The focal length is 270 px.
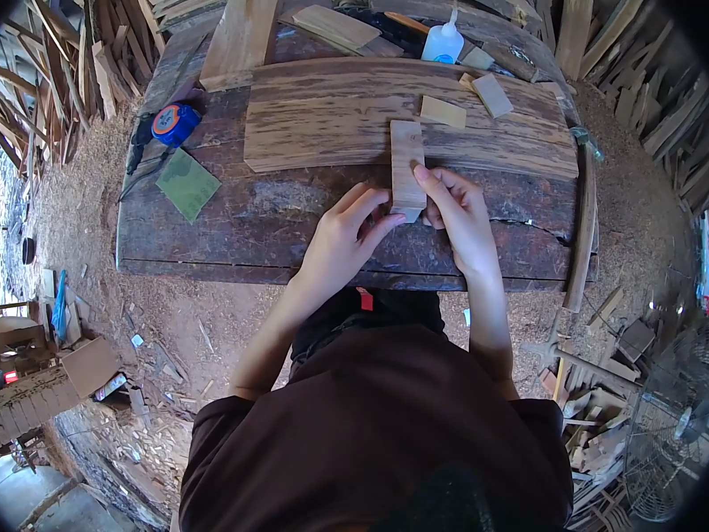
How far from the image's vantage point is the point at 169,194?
30.7cm

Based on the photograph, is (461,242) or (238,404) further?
(238,404)

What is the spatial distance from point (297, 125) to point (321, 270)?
165 millimetres

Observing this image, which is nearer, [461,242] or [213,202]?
[461,242]

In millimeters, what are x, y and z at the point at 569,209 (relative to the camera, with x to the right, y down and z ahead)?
(348, -92, 328)

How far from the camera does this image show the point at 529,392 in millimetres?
1256

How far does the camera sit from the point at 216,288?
1.183m

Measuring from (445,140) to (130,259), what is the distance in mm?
465

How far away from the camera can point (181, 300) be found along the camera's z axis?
3.826ft

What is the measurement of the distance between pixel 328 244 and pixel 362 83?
0.201 m

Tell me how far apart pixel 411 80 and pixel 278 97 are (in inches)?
6.45

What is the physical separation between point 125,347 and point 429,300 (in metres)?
1.685

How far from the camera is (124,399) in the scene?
3.680ft

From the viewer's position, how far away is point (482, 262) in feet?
0.823

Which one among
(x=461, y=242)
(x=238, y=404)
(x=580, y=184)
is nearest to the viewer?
(x=461, y=242)

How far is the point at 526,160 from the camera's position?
11.11 inches

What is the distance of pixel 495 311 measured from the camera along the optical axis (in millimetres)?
282

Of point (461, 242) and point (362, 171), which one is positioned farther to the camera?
point (362, 171)

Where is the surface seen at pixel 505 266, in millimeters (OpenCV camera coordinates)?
(204, 0, 325)

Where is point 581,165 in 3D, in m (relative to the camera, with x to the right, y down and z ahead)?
(0.388, -0.171, 0.315)

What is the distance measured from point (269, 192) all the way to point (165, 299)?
1.250 meters

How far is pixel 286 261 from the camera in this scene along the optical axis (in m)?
0.319

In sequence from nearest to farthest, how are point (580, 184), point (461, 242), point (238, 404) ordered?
point (461, 242), point (238, 404), point (580, 184)
